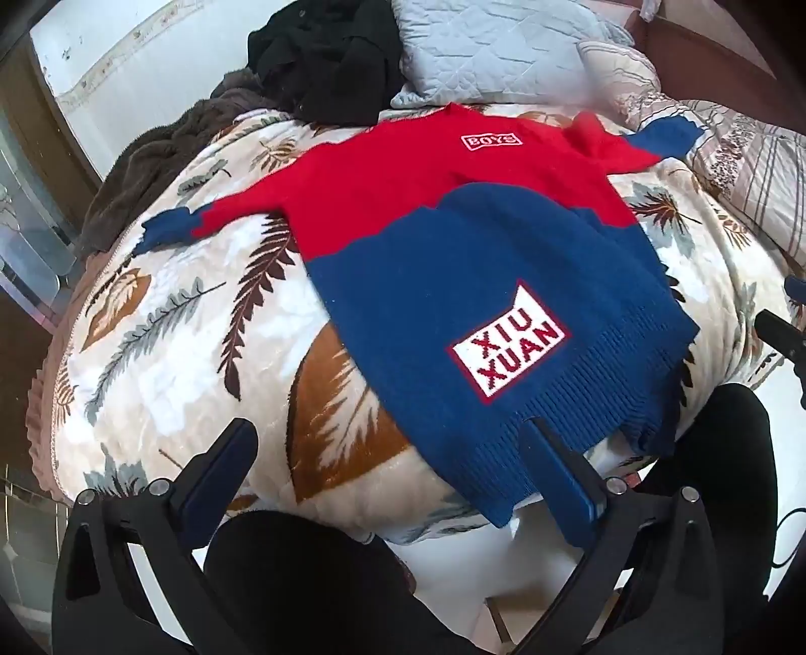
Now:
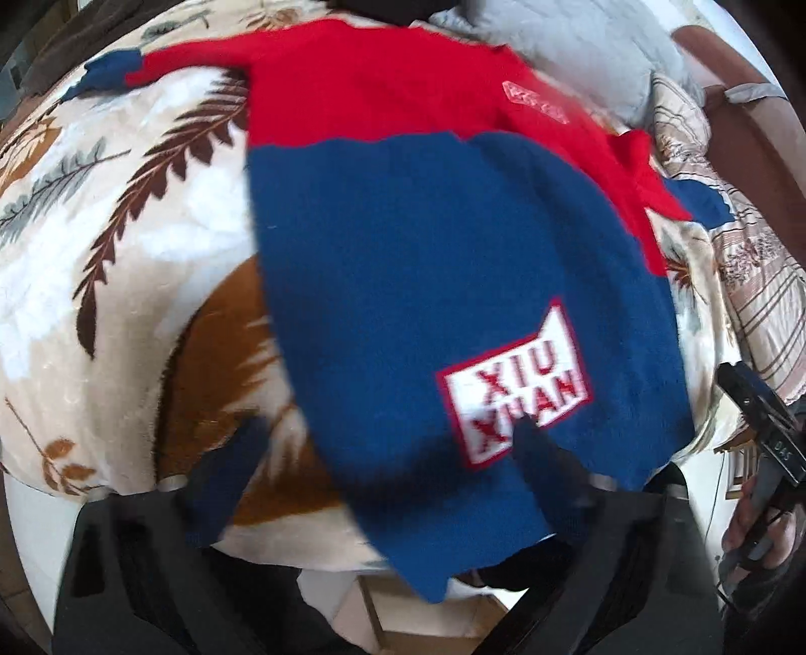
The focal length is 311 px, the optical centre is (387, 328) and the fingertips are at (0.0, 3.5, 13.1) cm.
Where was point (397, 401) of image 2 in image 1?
[426, 371]
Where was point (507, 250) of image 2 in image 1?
[477, 265]
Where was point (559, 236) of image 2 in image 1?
[513, 241]
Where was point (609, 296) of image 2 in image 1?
[564, 261]
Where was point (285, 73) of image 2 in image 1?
[307, 204]
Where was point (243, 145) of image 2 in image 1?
[300, 262]
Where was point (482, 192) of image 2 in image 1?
[452, 237]
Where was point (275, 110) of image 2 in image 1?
[312, 233]
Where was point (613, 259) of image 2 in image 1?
[560, 235]
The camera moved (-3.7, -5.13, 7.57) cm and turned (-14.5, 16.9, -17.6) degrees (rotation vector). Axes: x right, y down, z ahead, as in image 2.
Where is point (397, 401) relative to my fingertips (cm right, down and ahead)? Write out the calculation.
Match in image 1: (426, 371)
Lens distortion: small
With the camera's turn undone = (426, 371) rotated by (14.5, -16.9, 17.6) degrees = (332, 288)
Parallax in y = 288 - 401 = -113 px
Pixels from centre = 288 - 328 = -40 px
Depth = (focal length × move down - pixels from centre × move ahead) / parallax = (311 × (-5.13) - (-40) × 7.57) / (-113) = (-1595.43 - (-302.8)) / (-113) = -1292.63 / (-113) = 11.4 cm
Right of the camera = (x - centre x) × depth / focal length = (397 - 387) × 11.4 / 311 = 0.4 cm
Down from the camera = (y - centre y) × depth / focal length = (401 - 328) × 11.4 / 311 = 2.7 cm
From the fingertips = (right, down, depth) - fingertips = (0.4, 2.7, 11.4) - (0.0, 3.5, 13.1) = (0.4, -0.8, -1.7) cm
Would the fingertips close on that exact spot? maybe
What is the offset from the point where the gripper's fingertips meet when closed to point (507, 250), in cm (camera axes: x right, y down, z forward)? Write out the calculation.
Match in image 1: (477, 265)
Lens distortion: small
With the camera's turn undone = (477, 265) rotated by (14.5, -16.9, 17.6) degrees = (414, 201)
Parallax in x = 414 - 507 = -93 px
Pixels from centre = 414 - 387 = 27 px
Depth = (focal length × move right - pixels from centre × move ahead) / parallax = (311 × (-3.7) - 27 × 7.57) / (-93) = (-1150.7 - 204.39) / (-93) = -1355.09 / (-93) = 14.6 cm
Right of the camera ≈ 6.1 cm
Down from the camera ≈ -4.0 cm
From the fingertips = (right, down, depth) - fingertips = (6.1, -4.0, 14.6) - (0.0, 3.5, 13.1) = (6.1, -7.5, 1.5) cm
Would the fingertips close on that exact spot? no
